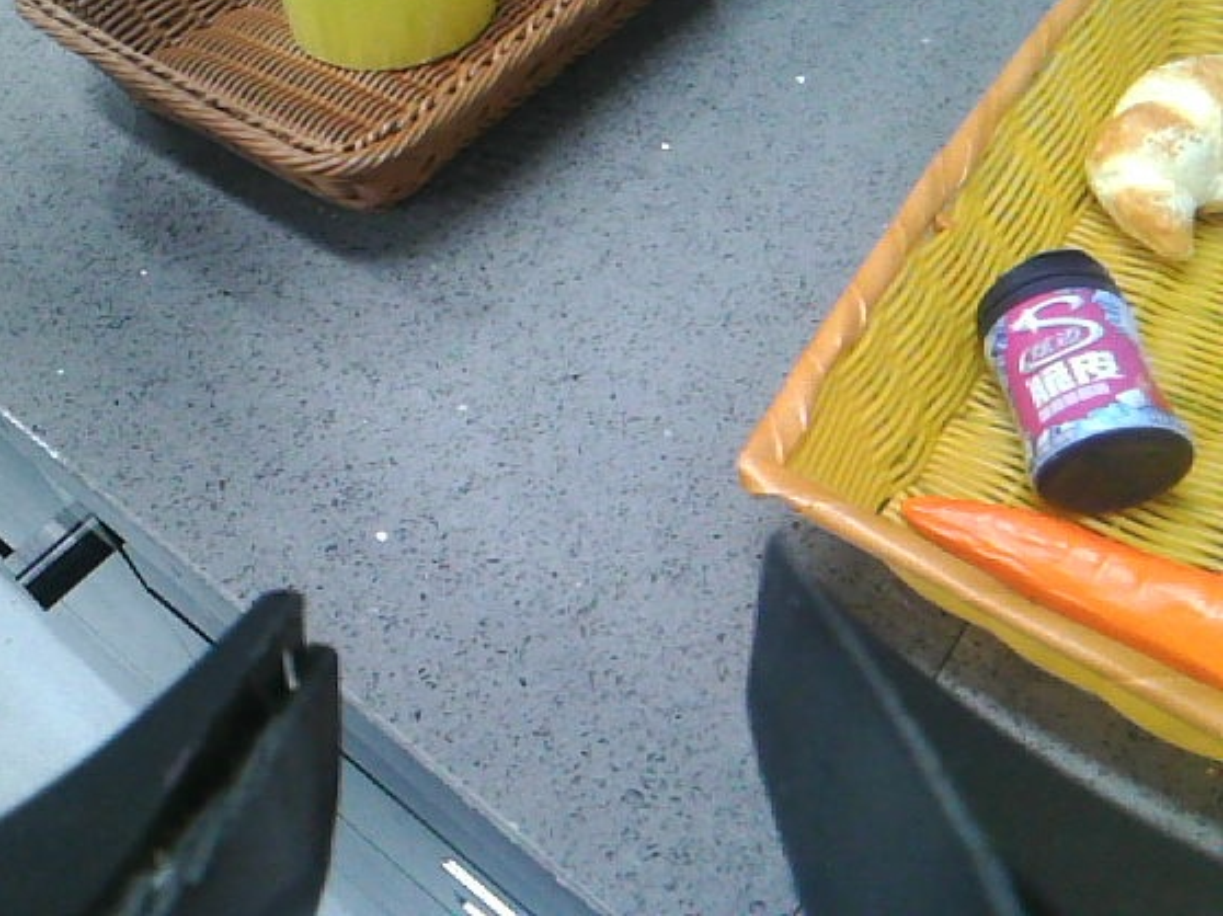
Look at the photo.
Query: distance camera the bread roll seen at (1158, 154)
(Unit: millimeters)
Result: 419
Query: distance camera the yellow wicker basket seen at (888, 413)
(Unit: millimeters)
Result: 363
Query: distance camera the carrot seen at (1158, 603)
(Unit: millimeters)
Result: 308
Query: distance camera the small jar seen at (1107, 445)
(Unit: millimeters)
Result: 334
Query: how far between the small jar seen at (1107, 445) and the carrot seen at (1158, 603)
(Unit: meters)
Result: 0.050
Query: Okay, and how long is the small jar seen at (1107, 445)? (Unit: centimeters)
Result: 8.7
